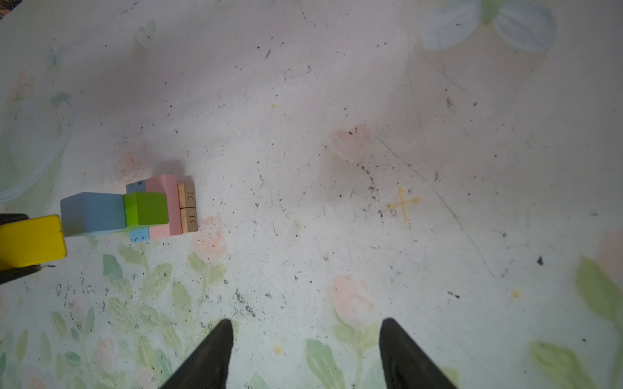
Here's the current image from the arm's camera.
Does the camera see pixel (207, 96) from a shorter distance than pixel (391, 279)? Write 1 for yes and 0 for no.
0
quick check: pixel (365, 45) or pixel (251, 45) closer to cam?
pixel (365, 45)
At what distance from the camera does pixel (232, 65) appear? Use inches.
approx. 9.5 in
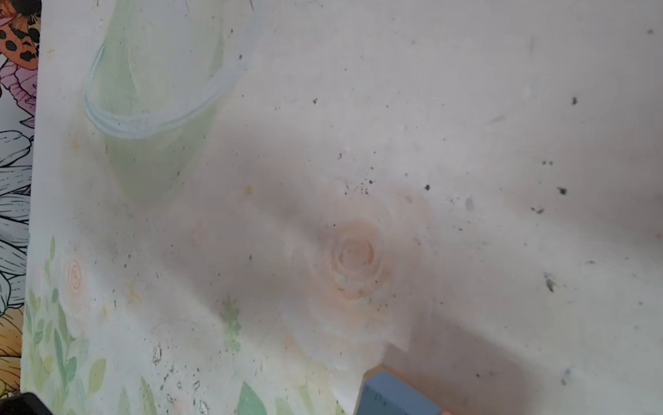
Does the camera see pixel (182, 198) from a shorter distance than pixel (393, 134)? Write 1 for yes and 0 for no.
0
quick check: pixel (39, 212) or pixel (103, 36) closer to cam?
pixel (103, 36)
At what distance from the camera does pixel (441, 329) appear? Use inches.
approx. 6.4 in
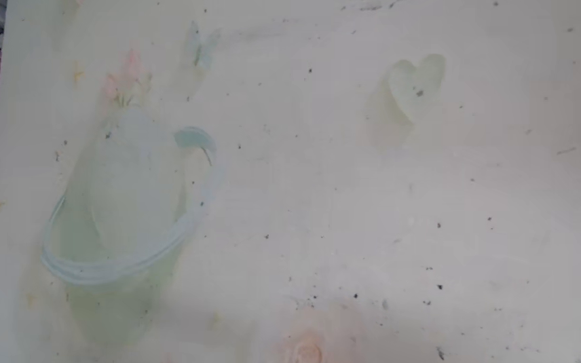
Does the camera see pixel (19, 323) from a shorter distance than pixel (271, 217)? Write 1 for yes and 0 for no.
0
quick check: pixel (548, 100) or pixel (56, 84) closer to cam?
pixel (548, 100)
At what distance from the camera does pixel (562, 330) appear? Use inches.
approx. 6.6 in
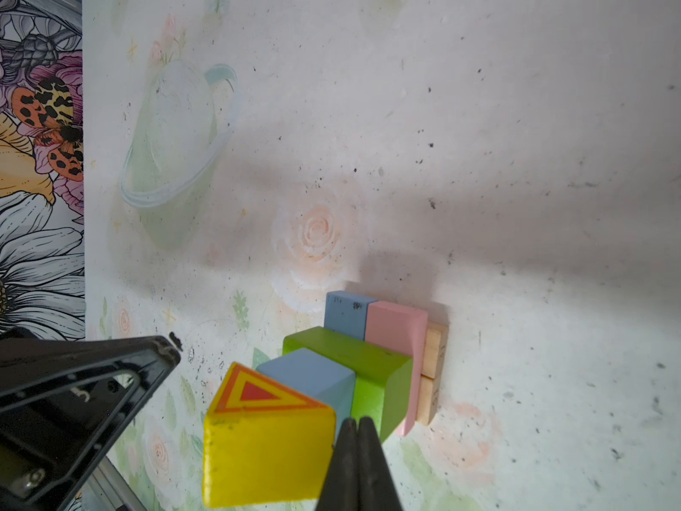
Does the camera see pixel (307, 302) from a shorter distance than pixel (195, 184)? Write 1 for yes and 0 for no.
1
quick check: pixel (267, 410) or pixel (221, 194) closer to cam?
pixel (267, 410)
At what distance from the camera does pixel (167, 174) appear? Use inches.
approx. 13.6 in
